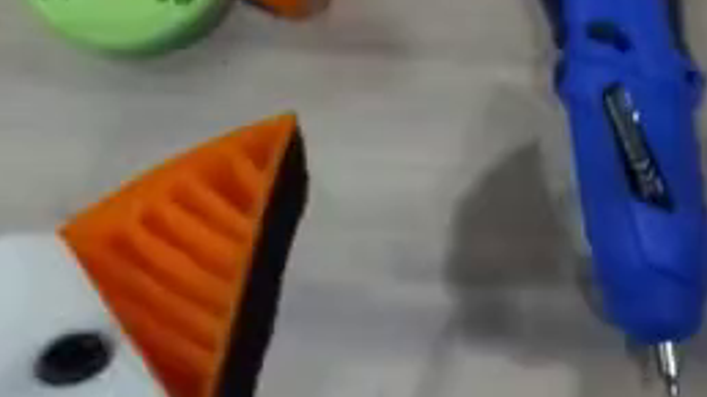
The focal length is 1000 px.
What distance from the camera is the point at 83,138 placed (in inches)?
17.36

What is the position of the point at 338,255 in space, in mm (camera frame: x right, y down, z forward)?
(-5, 23, 416)

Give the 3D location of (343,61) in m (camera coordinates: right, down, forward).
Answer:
(-0.003, -0.057, 0.416)

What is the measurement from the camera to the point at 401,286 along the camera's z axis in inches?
16.12

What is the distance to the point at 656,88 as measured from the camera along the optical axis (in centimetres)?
34.8

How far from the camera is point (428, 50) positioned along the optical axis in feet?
1.339

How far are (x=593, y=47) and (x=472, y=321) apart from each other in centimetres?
12.0

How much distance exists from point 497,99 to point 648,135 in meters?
0.074

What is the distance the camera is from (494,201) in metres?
0.401

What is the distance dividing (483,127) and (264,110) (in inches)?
3.58

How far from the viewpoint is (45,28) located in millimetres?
446

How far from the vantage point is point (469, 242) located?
40.3 cm

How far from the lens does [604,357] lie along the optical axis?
0.391 meters

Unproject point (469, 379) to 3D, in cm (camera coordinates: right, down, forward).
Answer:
(4.7, 7.1, 40.3)

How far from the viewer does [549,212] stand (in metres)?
0.396
